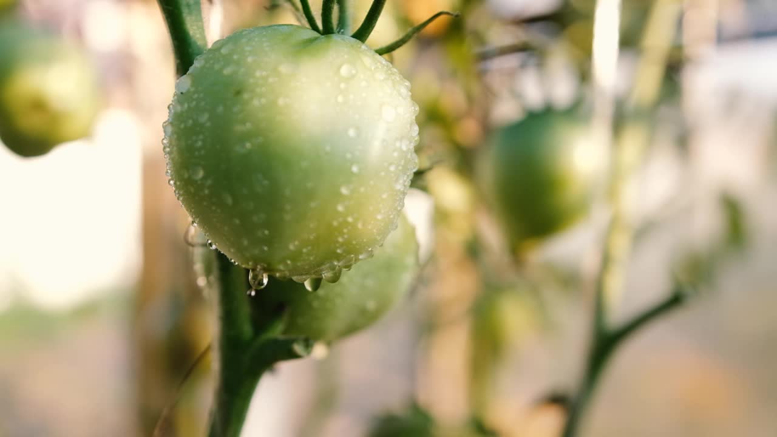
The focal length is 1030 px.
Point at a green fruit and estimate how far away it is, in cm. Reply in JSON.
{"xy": [292, 149], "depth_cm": 25.1}
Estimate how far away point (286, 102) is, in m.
0.251
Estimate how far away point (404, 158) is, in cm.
26.1
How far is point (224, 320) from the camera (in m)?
0.302
